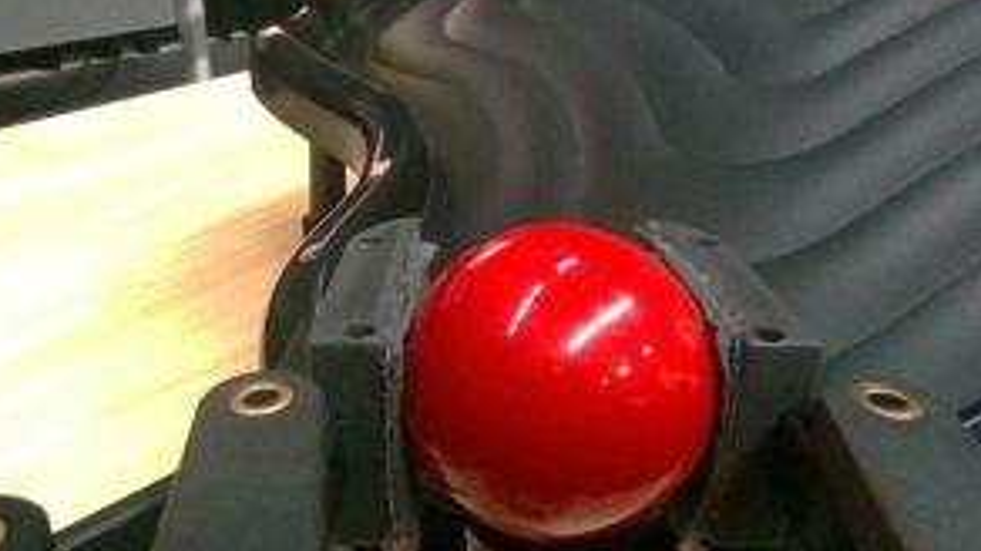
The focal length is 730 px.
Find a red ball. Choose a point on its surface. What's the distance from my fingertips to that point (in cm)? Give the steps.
Where the fingertips would meet: at (529, 272), depth ≈ 11.2 cm
Red ball: at (559, 361), depth ≈ 7.4 cm
Forward = object depth - fingertip depth = 7.4 - 11.2 = -3.8 cm
Right of the fingertips ≈ 0.0 cm
Down from the fingertips ≈ 0.8 cm
Distance = sqrt(forward^2 + right^2 + down^2) = sqrt((-3.8)^2 + 0.0^2 + 0.8^2) = 3.9 cm
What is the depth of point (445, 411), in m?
0.076
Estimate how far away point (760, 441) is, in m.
0.079
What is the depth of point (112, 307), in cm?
29.4
